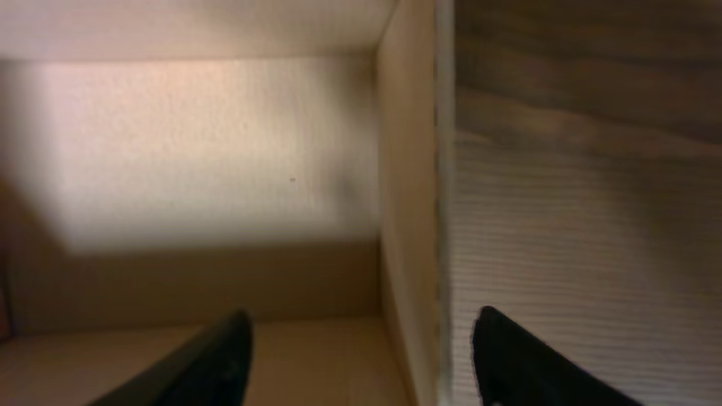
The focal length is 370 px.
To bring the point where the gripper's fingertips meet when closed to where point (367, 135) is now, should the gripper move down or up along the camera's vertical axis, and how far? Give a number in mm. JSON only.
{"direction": "up", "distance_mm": 67}

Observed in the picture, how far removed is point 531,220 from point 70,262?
0.769 ft

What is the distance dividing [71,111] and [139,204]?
5.3 cm

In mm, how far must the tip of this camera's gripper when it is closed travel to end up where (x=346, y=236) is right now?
93

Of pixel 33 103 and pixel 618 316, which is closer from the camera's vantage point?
pixel 33 103

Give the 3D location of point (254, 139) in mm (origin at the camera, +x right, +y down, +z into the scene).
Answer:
(-50, -30, 177)

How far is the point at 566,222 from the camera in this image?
19.3 centimetres

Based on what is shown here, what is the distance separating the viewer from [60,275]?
180 mm

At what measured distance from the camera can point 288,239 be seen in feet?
0.606

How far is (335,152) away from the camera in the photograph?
180 millimetres

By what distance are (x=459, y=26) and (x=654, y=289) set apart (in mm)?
178

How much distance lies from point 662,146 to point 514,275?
103mm

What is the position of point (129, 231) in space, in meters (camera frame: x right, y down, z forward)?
(-0.113, 0.015, 0.179)

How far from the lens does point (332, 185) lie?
182mm

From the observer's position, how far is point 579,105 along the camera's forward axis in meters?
0.186

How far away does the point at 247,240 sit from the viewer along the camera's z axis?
18.3 centimetres

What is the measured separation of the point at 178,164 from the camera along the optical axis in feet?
0.578

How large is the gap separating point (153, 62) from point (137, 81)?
0.012m

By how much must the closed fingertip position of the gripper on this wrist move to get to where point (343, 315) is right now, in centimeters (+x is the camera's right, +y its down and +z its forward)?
(-0.7, 2.5, 9.7)

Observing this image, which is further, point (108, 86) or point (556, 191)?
point (556, 191)

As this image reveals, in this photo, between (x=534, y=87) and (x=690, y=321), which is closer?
(x=534, y=87)

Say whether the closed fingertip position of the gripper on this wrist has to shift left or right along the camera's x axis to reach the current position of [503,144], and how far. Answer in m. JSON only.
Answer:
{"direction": "right", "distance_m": 0.074}

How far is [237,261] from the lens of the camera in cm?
18.4

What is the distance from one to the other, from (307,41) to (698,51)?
0.198m

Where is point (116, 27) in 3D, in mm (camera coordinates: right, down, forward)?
(-90, -65, 135)
